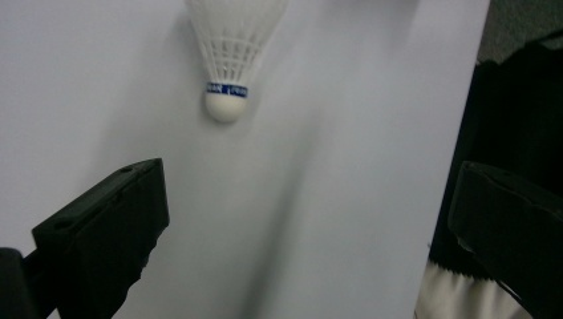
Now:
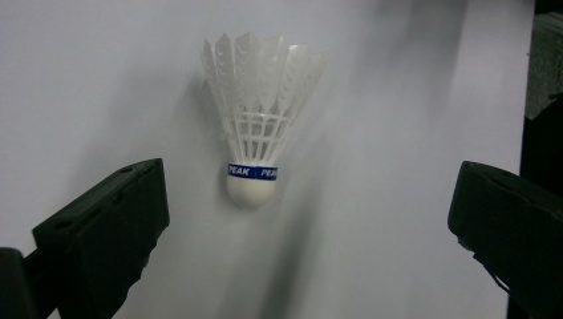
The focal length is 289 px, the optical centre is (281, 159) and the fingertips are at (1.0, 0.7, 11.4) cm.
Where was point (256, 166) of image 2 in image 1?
[229, 84]
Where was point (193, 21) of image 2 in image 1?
out of view
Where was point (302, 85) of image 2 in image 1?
[264, 15]
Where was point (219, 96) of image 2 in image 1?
[196, 24]
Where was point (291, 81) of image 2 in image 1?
[255, 10]
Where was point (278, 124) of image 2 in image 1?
[244, 48]
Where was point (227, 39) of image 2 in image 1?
out of view
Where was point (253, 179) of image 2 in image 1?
[227, 95]
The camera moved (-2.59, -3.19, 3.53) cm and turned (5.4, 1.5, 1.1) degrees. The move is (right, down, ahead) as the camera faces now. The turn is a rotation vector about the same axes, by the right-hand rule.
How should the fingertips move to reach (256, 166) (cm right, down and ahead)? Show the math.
Same point in image 1: (229, 84)
Lens distortion: small
Without the rotation = (229, 84) rotated by (-5.4, -1.5, -1.1) degrees = (221, 113)
Parallax in y = 113 - 166 = -53 px
Pixels from centre = 113 - 159 = -46 px
Depth = (focal length * move down - pixels from centre * move ahead) / parallax = (289 * (-3.19) - (-46) * 3.53) / (-53) = (-921.91 - (-162.38)) / (-53) = -759.53 / (-53) = 14.3 cm
Right of the camera = (x - centre x) * depth / focal length = (256 - 281) * 14.3 / 289 = -1.2 cm
Down from the camera = (y - centre y) * depth / focal length = (166 - 159) * 14.3 / 289 = 0.3 cm
Offset = (right, down, depth) - fingertips = (-1.2, 0.3, 14.3) - (1.0, 0.7, 11.4) = (-2.2, -0.4, 2.9) cm
Would the fingertips close on that exact spot? no
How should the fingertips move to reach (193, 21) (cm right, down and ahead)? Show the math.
Same point in image 1: out of view, so can't triangulate
Estimated depth ~ 18.6 cm
Right of the camera = (x - centre x) * depth / focal length = (193 - 281) * 18.6 / 289 = -5.7 cm
Down from the camera = (y - centre y) * depth / focal length = (21 - 159) * 18.6 / 289 = -8.9 cm
Offset = (right, down, depth) - fingertips = (-5.7, -8.9, 18.6) - (1.0, 0.7, 11.4) = (-6.7, -9.6, 7.2) cm
Would the fingertips close on that exact spot? no
